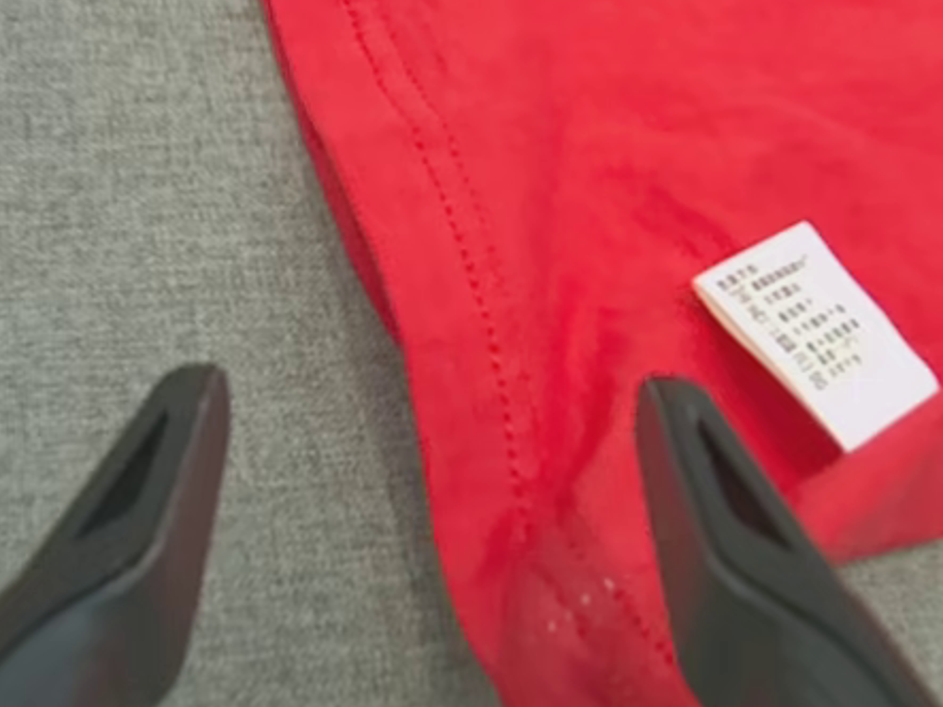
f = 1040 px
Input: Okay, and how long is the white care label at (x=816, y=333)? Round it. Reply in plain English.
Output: Maybe 3 cm.
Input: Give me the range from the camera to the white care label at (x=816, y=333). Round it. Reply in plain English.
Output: 14 cm.
